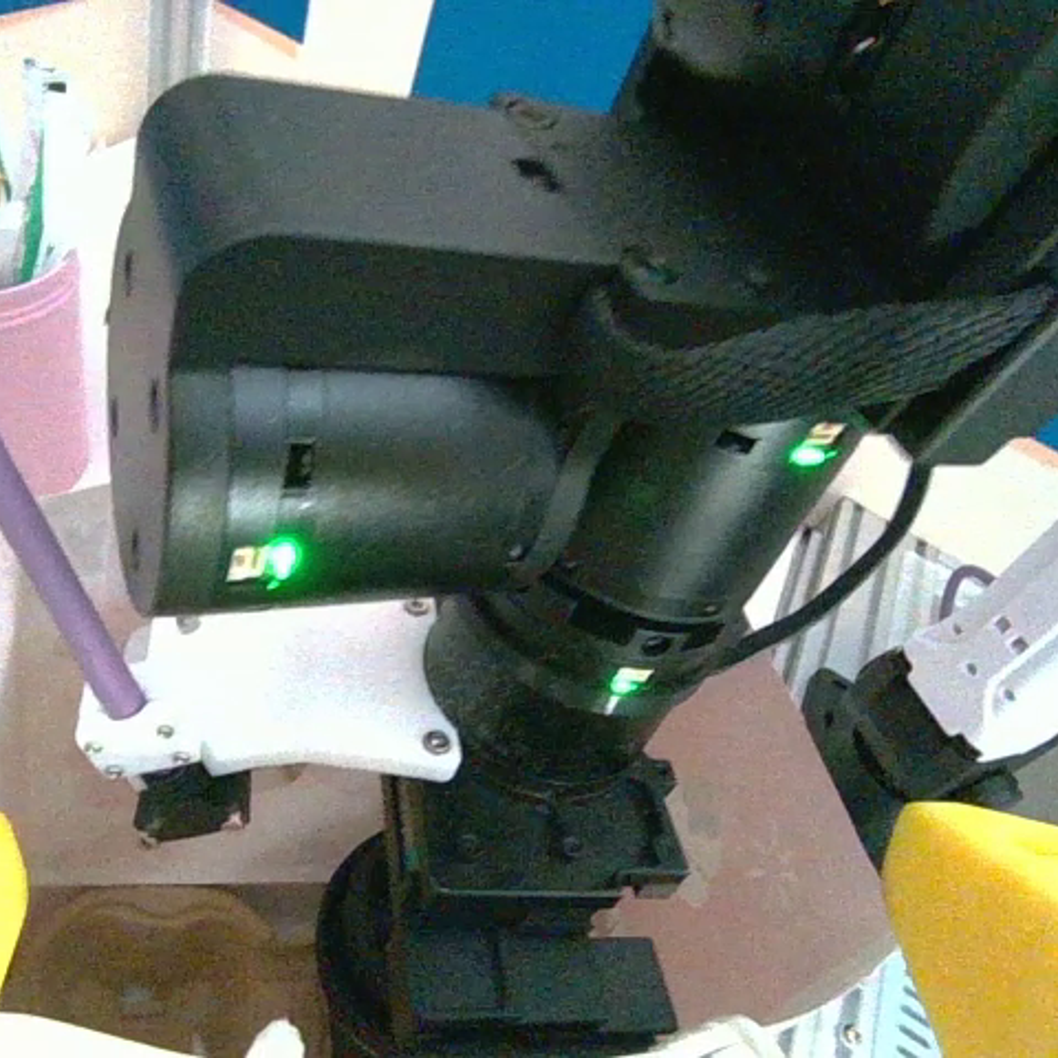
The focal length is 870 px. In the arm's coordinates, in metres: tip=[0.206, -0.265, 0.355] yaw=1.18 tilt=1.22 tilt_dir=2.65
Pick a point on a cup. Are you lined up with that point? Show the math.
Cup: at (18, 331)
Spot straight below the gripper: below the image
Error right in the image ≈ -0.164 m
Error up in the image ≈ 0.327 m
Image right, in the arm's axes = (cos(yaw), sin(yaw)) = (cos(1.18), sin(1.18)) = (0.381, 0.925)
Image up, in the arm's axes = (-sin(yaw), cos(yaw)) = (-0.925, 0.381)
Move = error right · image right + error up · image up = -0.164 · (0.381, 0.925) + 0.327 · (-0.925, 0.381) = (-0.365, -0.027) m
Goal = tip + move = (0.206, -0.265) + (-0.365, -0.027) = (-0.159, -0.292) m
Length of the move = √((-0.365)² + (-0.027)²) = 0.366 m
Lined up (within 0.02 m)? 0.366 ≥ 0.02, so no
